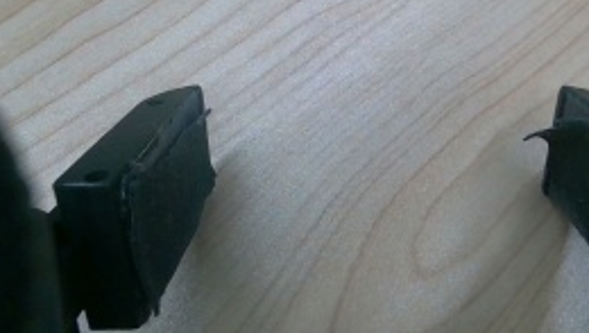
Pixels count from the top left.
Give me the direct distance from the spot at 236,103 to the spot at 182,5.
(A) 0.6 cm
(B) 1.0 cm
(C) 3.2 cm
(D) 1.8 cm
(C) 3.2 cm
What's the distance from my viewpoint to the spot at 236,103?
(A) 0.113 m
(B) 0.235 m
(A) 0.113 m
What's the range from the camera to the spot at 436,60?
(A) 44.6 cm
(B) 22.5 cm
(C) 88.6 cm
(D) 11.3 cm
(D) 11.3 cm
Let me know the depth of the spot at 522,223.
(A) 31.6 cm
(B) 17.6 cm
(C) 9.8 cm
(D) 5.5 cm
(C) 9.8 cm
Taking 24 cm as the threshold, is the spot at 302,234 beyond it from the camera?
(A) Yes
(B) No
(B) No
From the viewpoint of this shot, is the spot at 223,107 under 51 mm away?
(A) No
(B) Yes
(A) No
